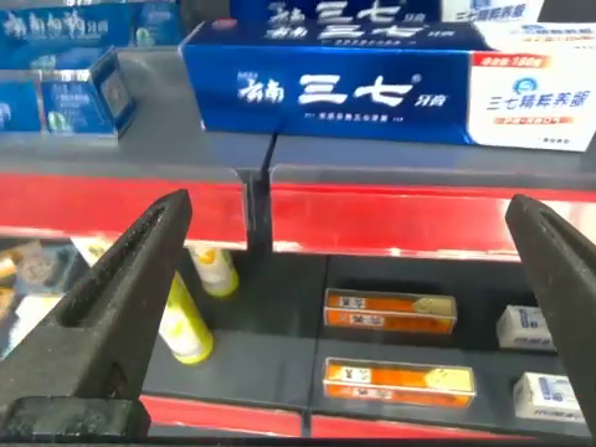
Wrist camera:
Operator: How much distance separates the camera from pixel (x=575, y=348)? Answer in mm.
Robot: Approx. 89 mm.
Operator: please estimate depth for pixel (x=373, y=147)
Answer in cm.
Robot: Approx. 23.8 cm.
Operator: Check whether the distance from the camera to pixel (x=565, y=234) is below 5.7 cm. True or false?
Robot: False.
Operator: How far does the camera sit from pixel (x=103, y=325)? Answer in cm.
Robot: Approx. 8.0 cm.
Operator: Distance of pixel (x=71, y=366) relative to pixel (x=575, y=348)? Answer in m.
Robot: Approx. 0.104 m.
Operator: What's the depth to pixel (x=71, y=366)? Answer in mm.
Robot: Approx. 72 mm.
